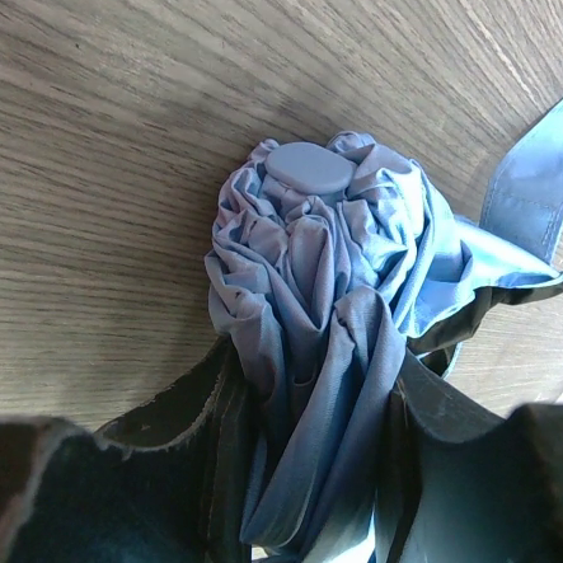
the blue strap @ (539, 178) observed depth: 207 mm.
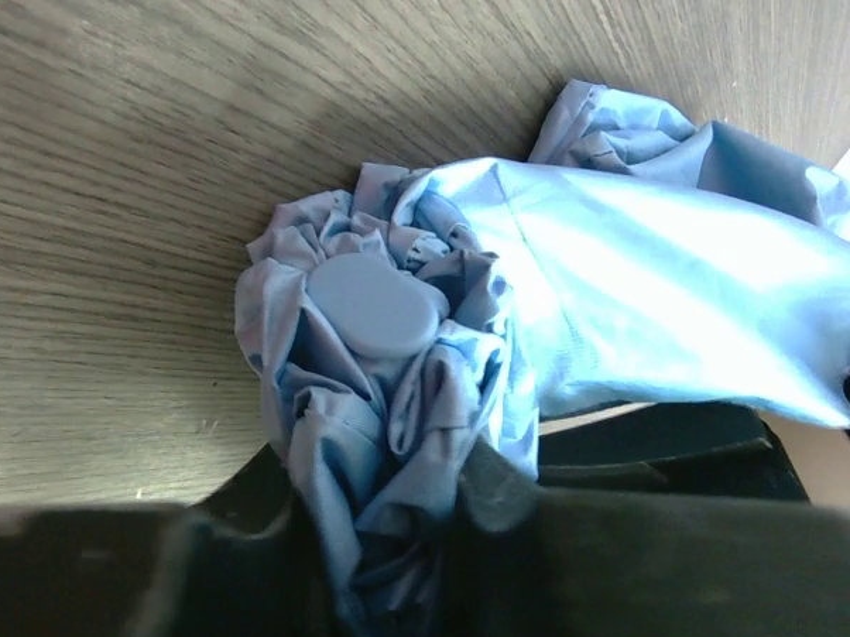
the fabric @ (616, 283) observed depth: 142 mm.
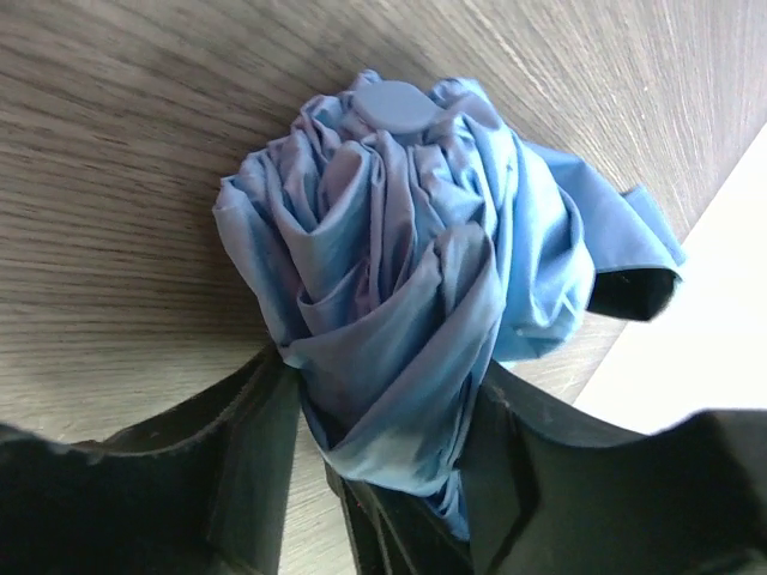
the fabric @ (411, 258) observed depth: 92 mm.
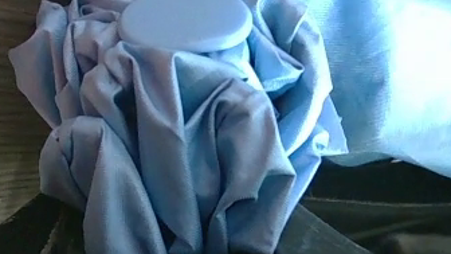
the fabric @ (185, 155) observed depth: 90 mm.
